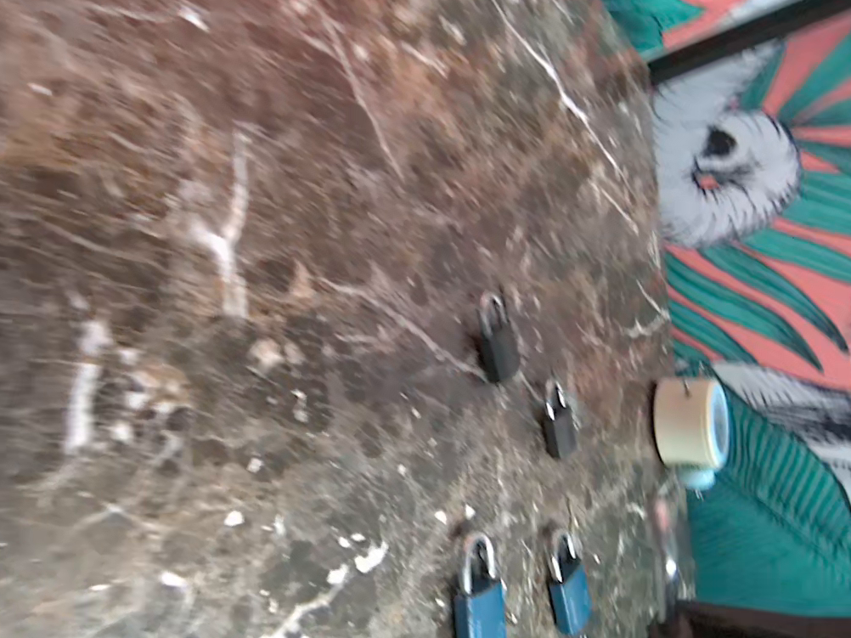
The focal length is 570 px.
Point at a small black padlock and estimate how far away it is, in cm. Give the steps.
Pixel: (500, 349)
Opposite edges: (489, 293), (503, 381)
Size in the image = √((503 - 489)² + (381 - 293)²) = 89 px
True size ≈ 5.3 cm
Depth = focal length × true size / size in the image = 570 × 5.3 / 89 = 33.9 cm
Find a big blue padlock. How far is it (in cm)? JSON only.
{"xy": [477, 604], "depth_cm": 29.9}
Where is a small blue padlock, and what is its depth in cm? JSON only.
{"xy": [568, 576], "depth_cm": 38.5}
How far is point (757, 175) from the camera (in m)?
0.694
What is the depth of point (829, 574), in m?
0.628
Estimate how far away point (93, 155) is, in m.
0.184
